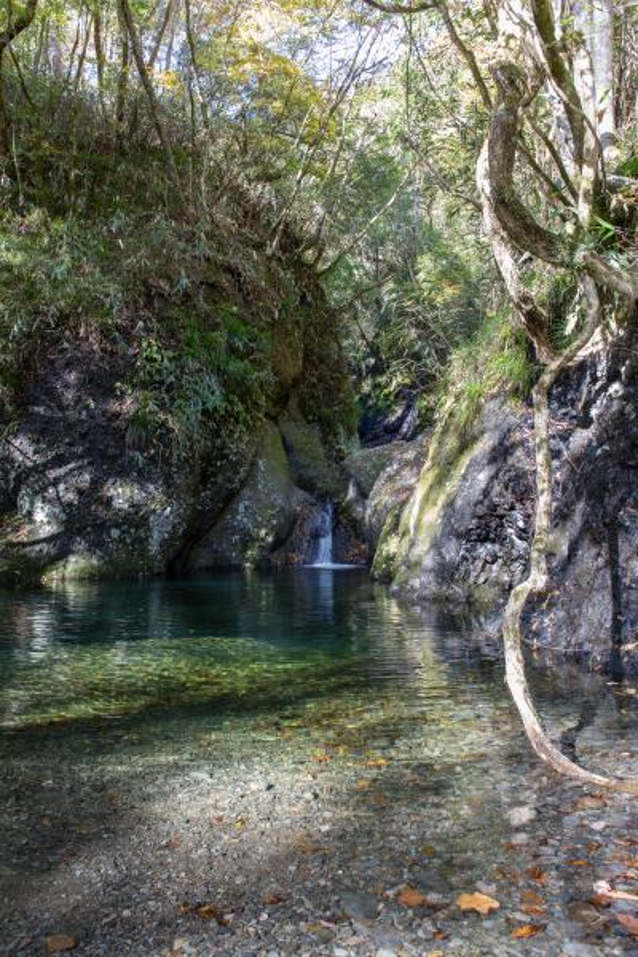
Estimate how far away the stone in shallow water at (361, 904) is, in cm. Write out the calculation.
Edges: (340, 905), (377, 905)
Actual span ≈ 12.8 cm
Span in pixels = 377 − 340 = 37 px
Focal length ≈ 770 px
Distance = focal length × actual span ÷ span in pixels = 770 × 12.8 ÷ 37 = 266.4 cm
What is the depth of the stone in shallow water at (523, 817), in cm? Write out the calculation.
Edges: (506, 816), (535, 816)
Actual span ≈ 12.4 cm
Span in pixels = 535 − 506 = 29 px
Distance = focal length × actual span ÷ span in pixels = 770 × 12.4 ÷ 29 = 329.2 cm
